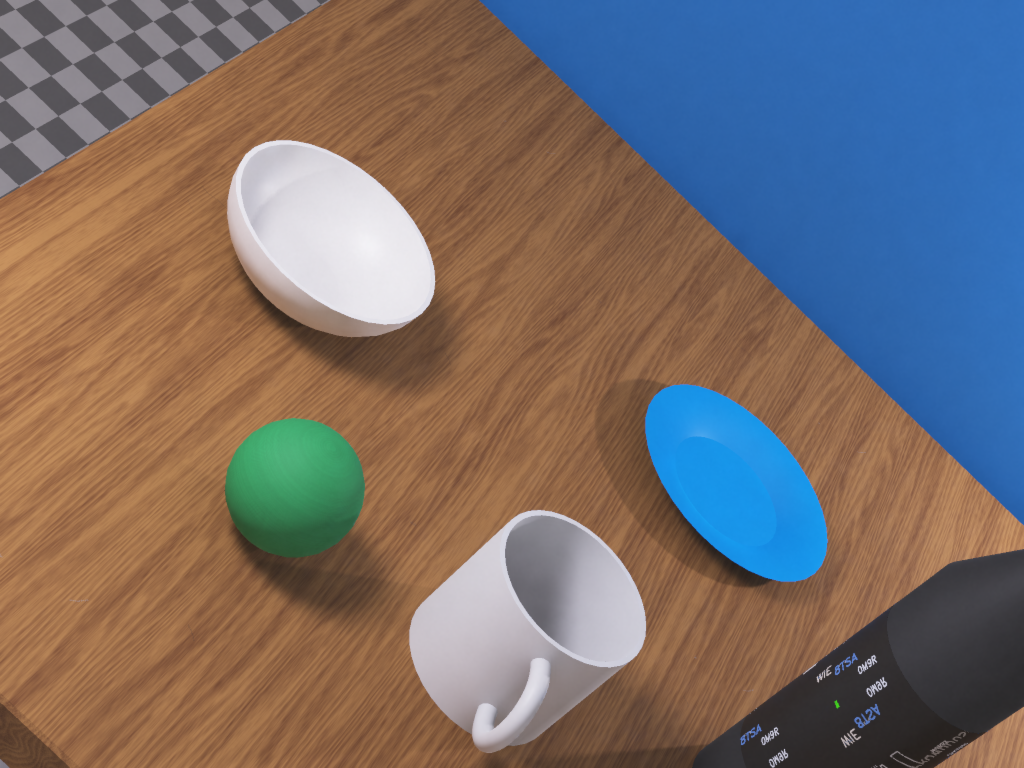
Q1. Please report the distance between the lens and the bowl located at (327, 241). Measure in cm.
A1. 113.6 cm

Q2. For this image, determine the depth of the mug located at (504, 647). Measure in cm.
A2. 93.8 cm

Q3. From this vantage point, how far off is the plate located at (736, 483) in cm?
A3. 125.0 cm

